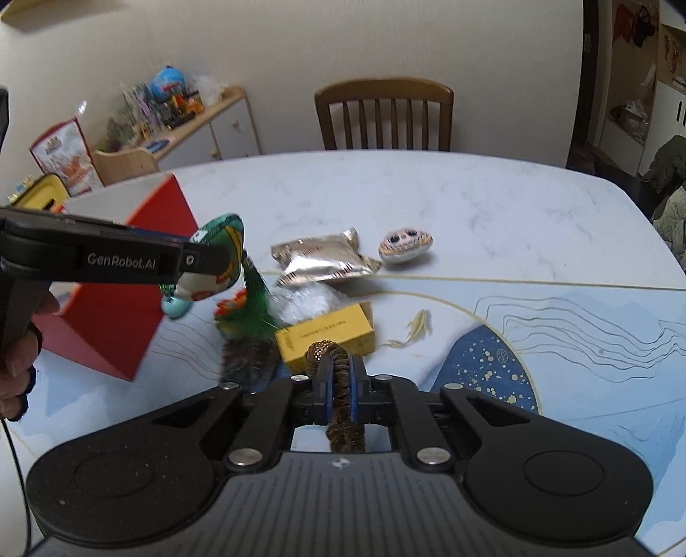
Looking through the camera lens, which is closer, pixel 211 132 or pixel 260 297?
pixel 260 297

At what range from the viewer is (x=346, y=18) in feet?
2.562

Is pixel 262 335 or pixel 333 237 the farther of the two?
pixel 333 237

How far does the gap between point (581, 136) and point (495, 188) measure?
2.935 metres

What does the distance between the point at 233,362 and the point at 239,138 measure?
1017 mm

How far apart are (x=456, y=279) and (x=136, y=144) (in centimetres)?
95.3

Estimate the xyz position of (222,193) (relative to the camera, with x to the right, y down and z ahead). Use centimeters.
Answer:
(-18.9, -14.8, 48.2)

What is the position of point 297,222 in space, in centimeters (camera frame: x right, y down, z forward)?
(-5.1, -7.8, 39.2)

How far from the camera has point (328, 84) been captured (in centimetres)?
97.2

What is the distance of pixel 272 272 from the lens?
33.5cm

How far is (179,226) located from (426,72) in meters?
0.984

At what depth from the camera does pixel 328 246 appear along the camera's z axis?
29.6 cm

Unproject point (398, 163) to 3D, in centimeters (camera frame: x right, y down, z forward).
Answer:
(9.3, -18.9, 47.0)

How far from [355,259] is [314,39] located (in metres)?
0.994

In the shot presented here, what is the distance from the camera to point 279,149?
1.190 metres

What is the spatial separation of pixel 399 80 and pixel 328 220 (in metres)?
0.750

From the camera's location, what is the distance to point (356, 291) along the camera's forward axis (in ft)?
0.990

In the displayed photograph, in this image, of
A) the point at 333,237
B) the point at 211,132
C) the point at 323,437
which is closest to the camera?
the point at 323,437

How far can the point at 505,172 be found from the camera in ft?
1.401

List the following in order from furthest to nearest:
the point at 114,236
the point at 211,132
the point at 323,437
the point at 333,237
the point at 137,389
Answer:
the point at 211,132, the point at 333,237, the point at 137,389, the point at 323,437, the point at 114,236

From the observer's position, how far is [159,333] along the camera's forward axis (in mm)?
294

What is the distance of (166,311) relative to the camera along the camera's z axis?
11.69 inches
